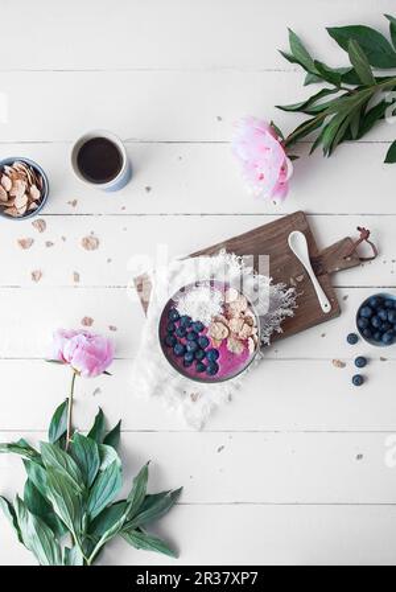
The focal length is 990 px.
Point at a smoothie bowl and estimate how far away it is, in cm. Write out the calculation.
Pixel: (209, 332)
Opposite edges: (173, 296), (246, 368)
Size in pixels = sqrt((246 - 173)**2 + (368 - 296)**2) = 103 px
Actual size ~ 13.5 cm
Distance = focal length * actual size / size in pixels = 990 * 13.5 / 103 = 129.8 cm
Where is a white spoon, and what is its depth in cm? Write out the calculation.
Pixel: (304, 259)
Opposite edges: (293, 231), (328, 312)
Size in pixels = sqrt((328 - 293)**2 + (312 - 231)**2) = 88 px
Actual size ~ 12.0 cm
Distance = focal length * actual size / size in pixels = 990 * 12.0 / 88 = 135.0 cm
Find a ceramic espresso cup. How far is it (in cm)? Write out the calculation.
Pixel: (102, 160)
Opposite edges: (79, 138), (124, 185)
Size in pixels = sqrt((124 - 79)**2 + (185 - 138)**2) = 65 px
Actual size ~ 8.8 cm
Distance = focal length * actual size / size in pixels = 990 * 8.8 / 65 = 134.0 cm
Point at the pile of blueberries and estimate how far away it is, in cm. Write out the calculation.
Pixel: (190, 342)
Opposite edges: (168, 311), (214, 374)
Size in pixels = sqrt((214 - 168)**2 + (374 - 311)**2) = 78 px
Actual size ~ 10.4 cm
Distance = focal length * actual size / size in pixels = 990 * 10.4 / 78 = 132.0 cm
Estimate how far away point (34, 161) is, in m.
1.368
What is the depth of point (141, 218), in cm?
137.1
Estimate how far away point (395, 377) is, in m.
1.371
